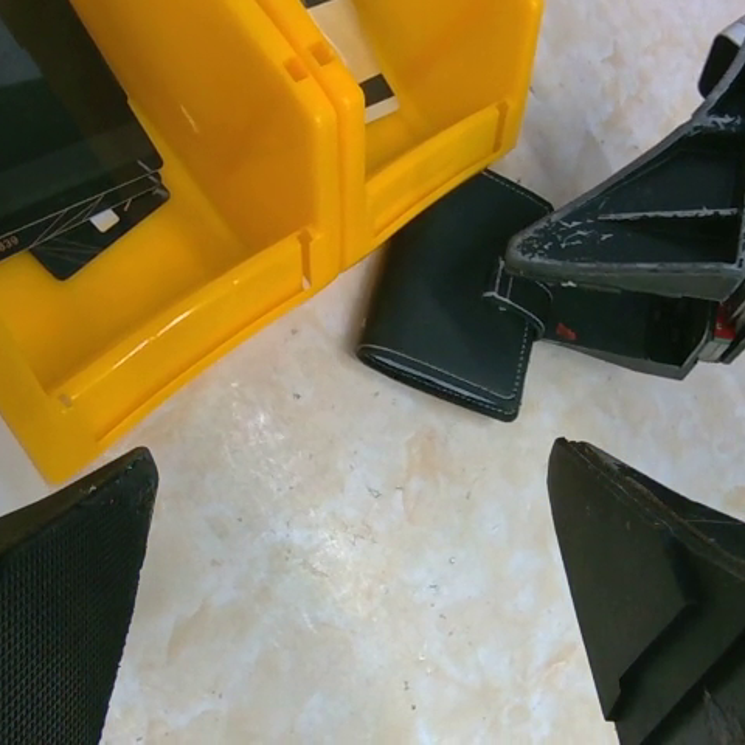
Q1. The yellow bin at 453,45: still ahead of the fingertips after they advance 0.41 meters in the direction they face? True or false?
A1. False.

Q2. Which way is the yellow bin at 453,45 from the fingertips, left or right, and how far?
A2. Laterally, the yellow bin at 453,45 lies away from the gripper tips by 3.9 centimeters to the right.

